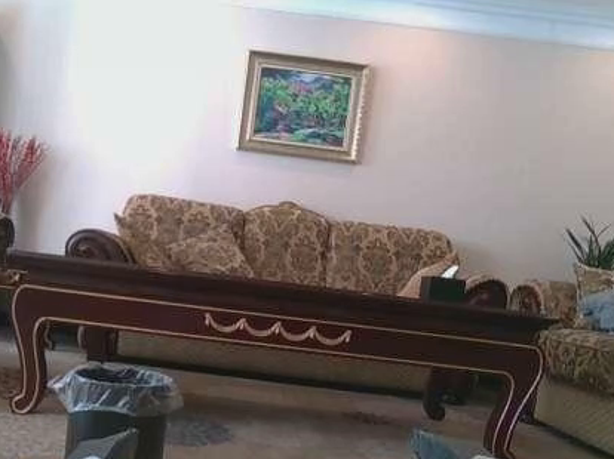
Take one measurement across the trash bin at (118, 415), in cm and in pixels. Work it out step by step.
True size: about 23.5 cm
Edge pixels: (60, 399), (165, 429)
Size in the image = sqrt((165 - 60)^2 + (429 - 399)^2) = 109 px
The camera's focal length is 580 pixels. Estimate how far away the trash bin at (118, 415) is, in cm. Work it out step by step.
Distance = focal length * true size / size in the image = 580 * 23.5 / 109 = 125.0 cm
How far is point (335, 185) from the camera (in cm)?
383.7
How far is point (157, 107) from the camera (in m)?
3.824
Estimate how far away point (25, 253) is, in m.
1.712
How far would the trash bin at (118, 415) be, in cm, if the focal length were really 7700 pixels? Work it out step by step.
Distance = focal length * true size / size in the image = 7700 * 23.5 / 109 = 1660.1 cm
